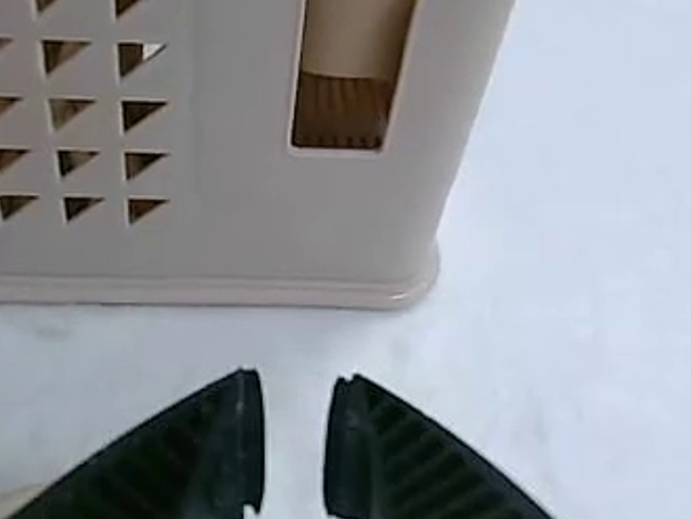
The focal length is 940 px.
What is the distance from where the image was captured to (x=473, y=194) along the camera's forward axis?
11.80 inches

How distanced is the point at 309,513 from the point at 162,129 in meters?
0.095

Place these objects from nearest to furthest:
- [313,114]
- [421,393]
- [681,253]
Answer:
[313,114]
[421,393]
[681,253]

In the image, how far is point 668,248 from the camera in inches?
11.58

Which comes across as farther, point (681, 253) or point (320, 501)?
point (681, 253)

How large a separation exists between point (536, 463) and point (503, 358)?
0.104ft

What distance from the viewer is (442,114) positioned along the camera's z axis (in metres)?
0.210

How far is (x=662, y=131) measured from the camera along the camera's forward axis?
1.088 feet

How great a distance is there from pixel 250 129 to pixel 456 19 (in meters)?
0.049

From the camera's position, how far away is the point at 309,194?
22.3cm

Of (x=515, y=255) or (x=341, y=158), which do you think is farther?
(x=515, y=255)

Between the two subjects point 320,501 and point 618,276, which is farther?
point 618,276

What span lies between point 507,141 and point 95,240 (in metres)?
0.150

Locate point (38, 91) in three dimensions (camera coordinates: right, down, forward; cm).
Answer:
(-6.2, -3.4, 19.1)

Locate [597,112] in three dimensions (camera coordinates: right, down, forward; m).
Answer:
(0.088, -0.051, 0.334)

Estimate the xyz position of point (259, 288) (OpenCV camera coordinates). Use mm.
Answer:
(-23, 8, 248)

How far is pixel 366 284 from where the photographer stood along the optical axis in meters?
0.254

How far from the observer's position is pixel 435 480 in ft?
0.369

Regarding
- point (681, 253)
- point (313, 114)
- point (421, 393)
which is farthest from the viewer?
point (681, 253)

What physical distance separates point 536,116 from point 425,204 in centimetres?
11.1

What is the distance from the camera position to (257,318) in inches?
10.08

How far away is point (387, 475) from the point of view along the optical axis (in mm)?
115

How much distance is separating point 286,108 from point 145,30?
35 mm
